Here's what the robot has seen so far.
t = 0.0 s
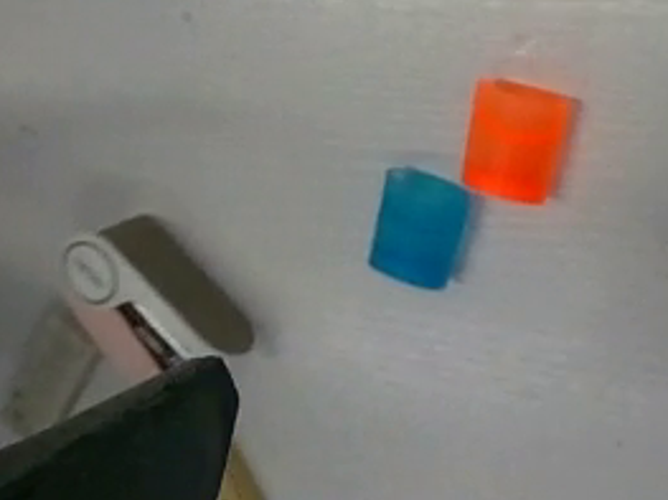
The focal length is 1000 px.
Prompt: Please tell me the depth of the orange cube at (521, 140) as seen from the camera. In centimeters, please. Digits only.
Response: 27.6

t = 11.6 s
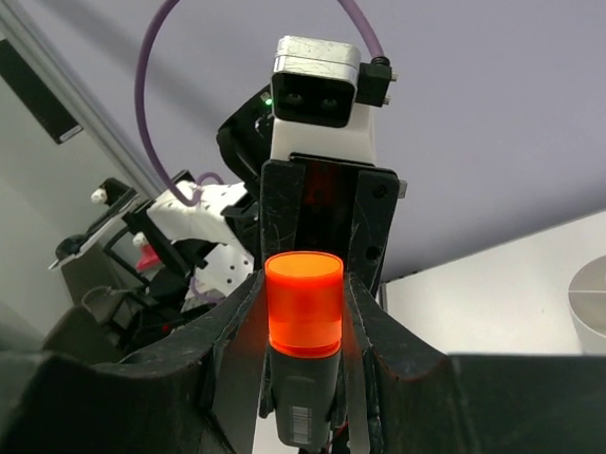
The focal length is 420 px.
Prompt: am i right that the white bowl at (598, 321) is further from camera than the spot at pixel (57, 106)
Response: no

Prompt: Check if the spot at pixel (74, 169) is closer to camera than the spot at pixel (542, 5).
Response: no

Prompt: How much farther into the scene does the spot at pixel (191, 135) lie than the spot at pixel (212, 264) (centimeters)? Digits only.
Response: 18.0

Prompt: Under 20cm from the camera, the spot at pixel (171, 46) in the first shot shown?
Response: no

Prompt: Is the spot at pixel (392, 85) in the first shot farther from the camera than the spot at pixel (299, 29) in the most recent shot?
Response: no

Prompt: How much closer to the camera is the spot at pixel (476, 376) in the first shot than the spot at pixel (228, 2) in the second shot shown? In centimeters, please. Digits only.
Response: 30.8

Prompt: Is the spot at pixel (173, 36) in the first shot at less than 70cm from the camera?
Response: yes

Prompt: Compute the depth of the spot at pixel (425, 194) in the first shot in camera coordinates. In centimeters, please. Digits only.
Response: 29.4

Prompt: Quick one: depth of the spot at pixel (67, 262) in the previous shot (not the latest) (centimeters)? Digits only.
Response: 33.9

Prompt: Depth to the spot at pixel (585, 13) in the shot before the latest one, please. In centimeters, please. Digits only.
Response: 26.6

